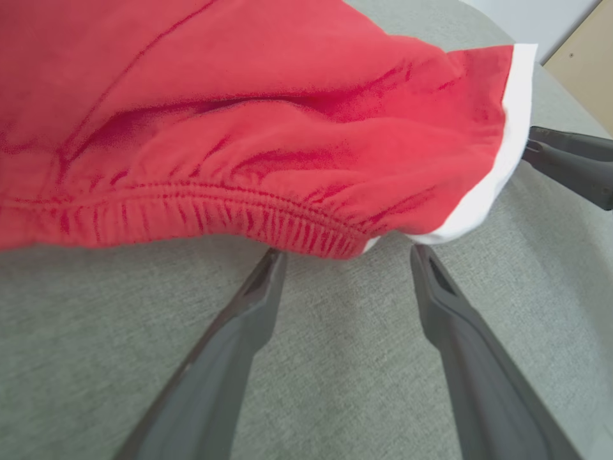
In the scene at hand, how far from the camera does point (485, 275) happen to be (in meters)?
0.157

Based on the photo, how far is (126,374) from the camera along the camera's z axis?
9.5cm

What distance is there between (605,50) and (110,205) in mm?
1419

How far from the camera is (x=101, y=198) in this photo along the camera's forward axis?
9.0 cm

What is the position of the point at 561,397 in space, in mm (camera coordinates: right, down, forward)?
(135, 90, 148)

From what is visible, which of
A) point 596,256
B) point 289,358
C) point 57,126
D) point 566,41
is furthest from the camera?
point 566,41

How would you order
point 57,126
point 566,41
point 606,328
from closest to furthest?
point 57,126
point 606,328
point 566,41

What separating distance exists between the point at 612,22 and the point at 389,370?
136.7 centimetres

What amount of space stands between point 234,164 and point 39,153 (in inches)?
1.93

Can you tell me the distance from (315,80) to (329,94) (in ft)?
0.035

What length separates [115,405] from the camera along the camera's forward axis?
92mm

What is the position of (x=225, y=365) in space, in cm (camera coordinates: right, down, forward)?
(-1.7, 2.9, 6.9)

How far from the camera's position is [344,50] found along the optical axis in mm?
126

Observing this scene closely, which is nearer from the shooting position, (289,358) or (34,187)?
(34,187)

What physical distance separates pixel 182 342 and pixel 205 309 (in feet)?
0.038

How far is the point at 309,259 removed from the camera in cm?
12.8

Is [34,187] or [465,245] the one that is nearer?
[34,187]

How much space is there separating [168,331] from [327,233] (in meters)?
0.058

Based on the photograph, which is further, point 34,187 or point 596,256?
point 596,256

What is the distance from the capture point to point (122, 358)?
0.097m

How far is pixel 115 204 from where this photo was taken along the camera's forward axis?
9.1cm

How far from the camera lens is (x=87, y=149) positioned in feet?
0.302

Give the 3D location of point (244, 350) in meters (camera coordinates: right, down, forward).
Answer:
(-0.015, 0.029, 0.077)
